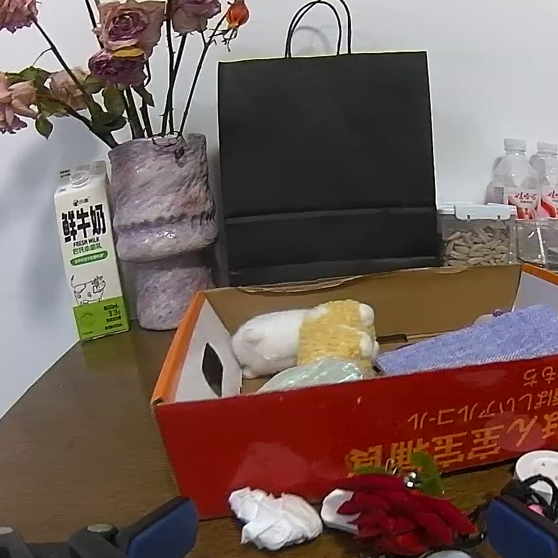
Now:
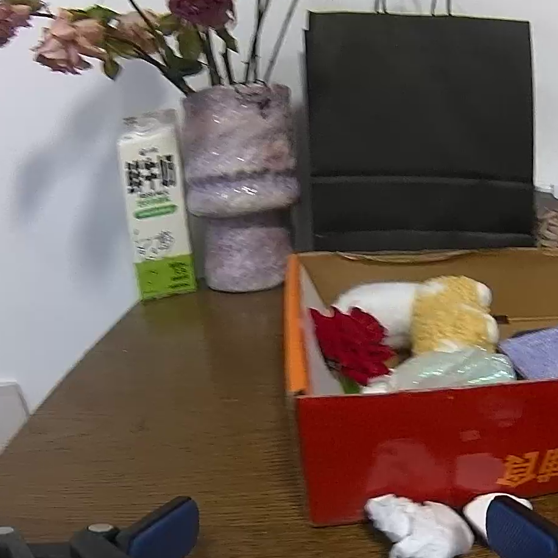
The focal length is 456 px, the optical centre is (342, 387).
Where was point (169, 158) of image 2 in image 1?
[98, 208]
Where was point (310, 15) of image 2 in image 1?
[220, 66]
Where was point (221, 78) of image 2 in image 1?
[143, 131]
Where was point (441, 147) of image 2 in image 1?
[344, 181]
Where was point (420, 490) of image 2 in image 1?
[278, 484]
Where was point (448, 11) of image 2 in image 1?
[348, 49]
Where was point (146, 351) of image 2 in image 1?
[79, 386]
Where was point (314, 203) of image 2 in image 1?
[229, 243]
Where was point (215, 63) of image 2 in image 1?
[136, 116]
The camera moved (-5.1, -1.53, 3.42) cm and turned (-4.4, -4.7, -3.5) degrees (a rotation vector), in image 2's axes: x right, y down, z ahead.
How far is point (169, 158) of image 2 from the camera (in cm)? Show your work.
In image 1: (98, 208)
Lens distortion: too large to triangulate
Depth by eye ≈ 45.5 cm
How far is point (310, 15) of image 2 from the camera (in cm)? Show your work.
In image 1: (220, 66)
Lens distortion: too large to triangulate
Depth by eye ≈ 37.0 cm
